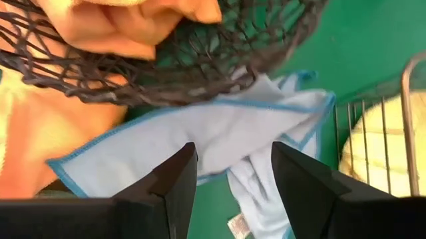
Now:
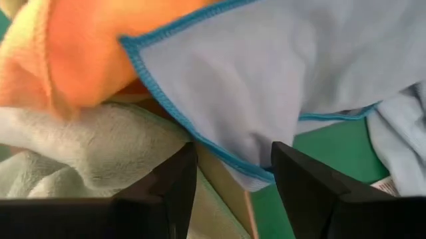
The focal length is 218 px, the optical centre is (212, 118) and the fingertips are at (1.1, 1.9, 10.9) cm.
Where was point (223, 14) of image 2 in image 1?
[122, 132]
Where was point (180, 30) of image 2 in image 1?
[89, 148]
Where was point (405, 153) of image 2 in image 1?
[247, 197]
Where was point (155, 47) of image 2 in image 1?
[72, 161]
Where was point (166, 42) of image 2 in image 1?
[80, 157]
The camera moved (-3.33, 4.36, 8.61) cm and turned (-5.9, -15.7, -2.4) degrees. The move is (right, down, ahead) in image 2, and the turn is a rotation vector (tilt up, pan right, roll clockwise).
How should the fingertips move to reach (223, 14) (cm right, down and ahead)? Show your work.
Match in image 1: (122, 132)
Lens distortion: small
Without the rotation = (122, 132) rotated by (5.9, 15.7, 2.4) degrees = (186, 107)
Parallax in y = 107 - 14 = 93 px
Pixels from centre = 107 - 118 = -11 px
Depth = (focal length × move down - pixels from centre × move ahead) / parallax = (218 × 4.36 - (-11) × 8.61) / 93 = (950.48 - (-94.71)) / 93 = 1045.19 / 93 = 11.2 cm
Right of the camera = (x - centre x) × depth / focal length = (223 - 212) × 11.2 / 218 = 0.6 cm
Down from the camera = (y - centre y) × depth / focal length = (14 - 118) × 11.2 / 218 = -5.3 cm
From the fingertips = (right, down, depth) - fingertips = (0.6, -5.3, 11.2) - (1.1, 1.9, 10.9) = (-0.5, -7.2, 0.3) cm
Would closing now pinch that exact spot? no
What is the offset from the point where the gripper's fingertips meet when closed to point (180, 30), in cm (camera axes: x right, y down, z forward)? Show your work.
Match in image 1: (89, 148)
Lens distortion: small
Without the rotation = (89, 148) rotated by (5.9, 15.7, 2.4) degrees = (159, 120)
Parallax in y = 120 - 30 = 90 px
Pixels from centre = 120 - 118 = 2 px
Depth = (focal length × move down - pixels from centre × move ahead) / parallax = (218 × 4.36 - 2 × 8.61) / 90 = (950.48 - 17.22) / 90 = 933.26 / 90 = 10.4 cm
Right of the camera = (x - centre x) × depth / focal length = (180 - 212) × 10.4 / 218 = -1.5 cm
Down from the camera = (y - centre y) × depth / focal length = (30 - 118) × 10.4 / 218 = -4.2 cm
From the fingertips = (right, down, depth) - fingertips = (-1.5, -4.2, 10.4) - (1.1, 1.9, 10.9) = (-2.6, -6.1, -0.5) cm
Would closing now pinch that exact spot? no
